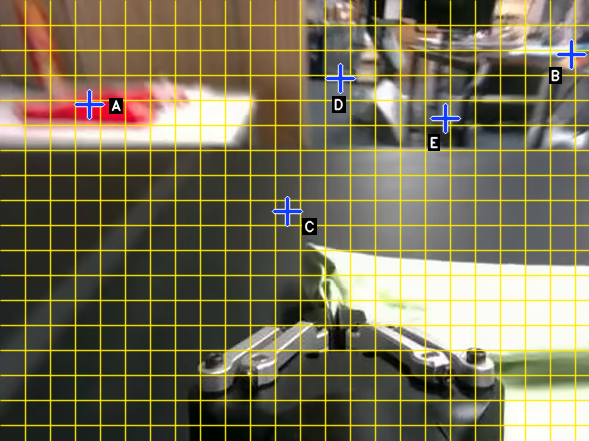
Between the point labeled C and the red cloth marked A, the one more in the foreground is the point labeled C.
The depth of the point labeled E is 2363 millimetres.
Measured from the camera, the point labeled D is 6066 millimetres away.
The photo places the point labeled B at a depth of 1608 millimetres.
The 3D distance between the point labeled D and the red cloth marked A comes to 5737 millimetres.
